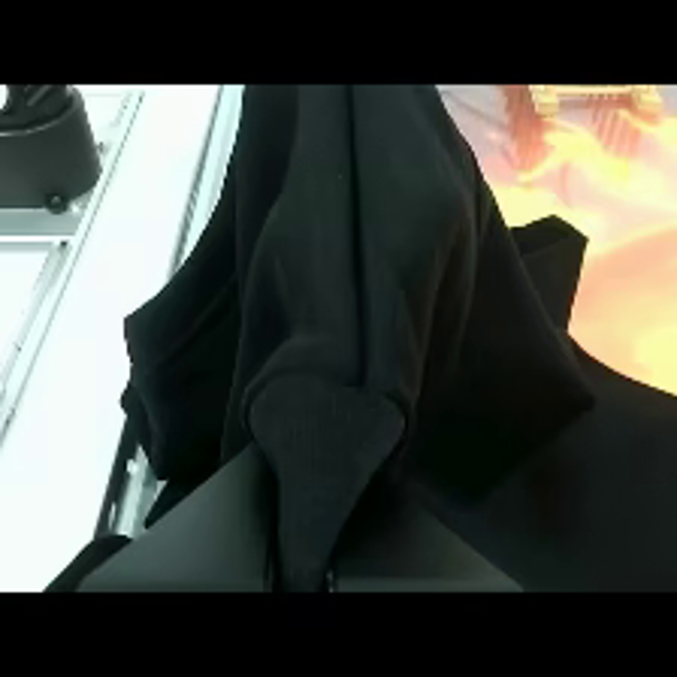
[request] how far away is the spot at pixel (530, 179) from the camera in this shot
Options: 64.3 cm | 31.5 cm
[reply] 64.3 cm
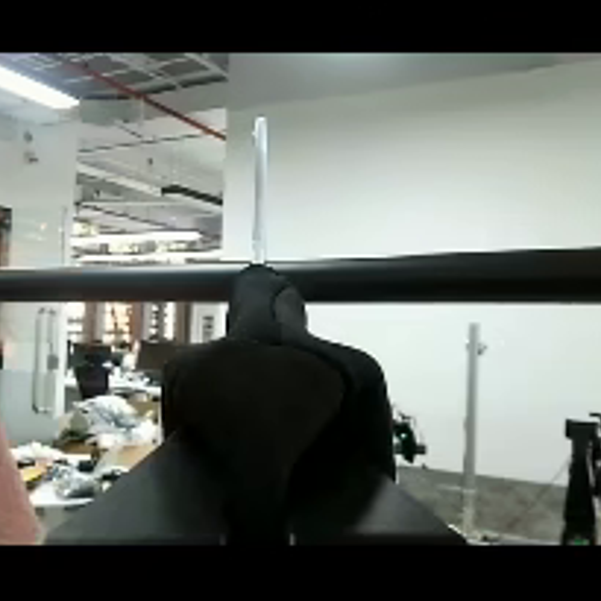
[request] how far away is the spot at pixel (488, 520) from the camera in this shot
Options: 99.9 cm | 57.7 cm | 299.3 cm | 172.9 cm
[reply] 299.3 cm
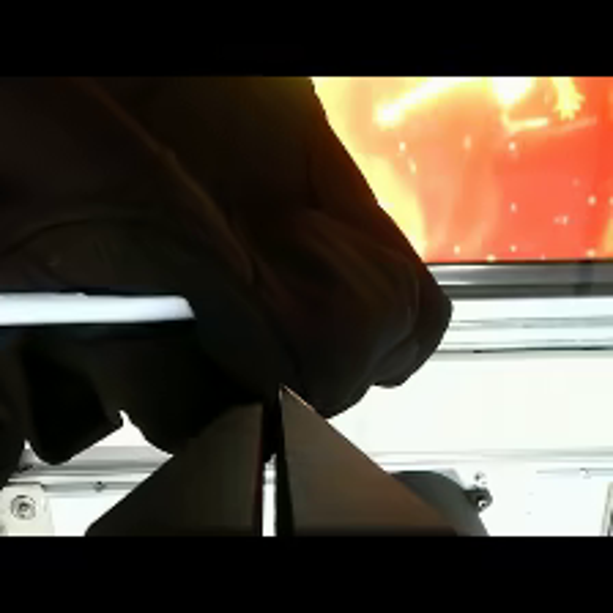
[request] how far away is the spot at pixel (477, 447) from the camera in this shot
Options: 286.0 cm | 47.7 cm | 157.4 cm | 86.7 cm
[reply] 47.7 cm
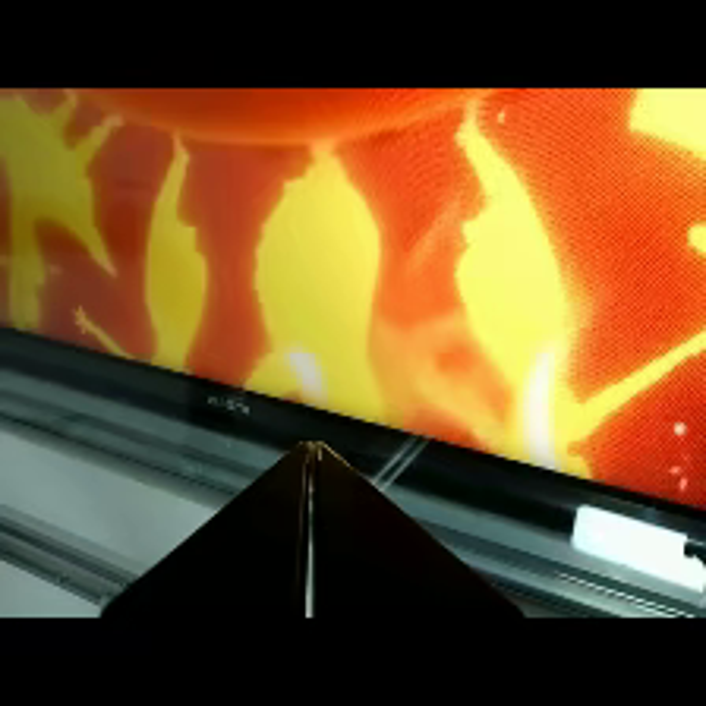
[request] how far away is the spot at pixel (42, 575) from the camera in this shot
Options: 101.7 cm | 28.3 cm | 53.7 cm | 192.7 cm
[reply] 53.7 cm
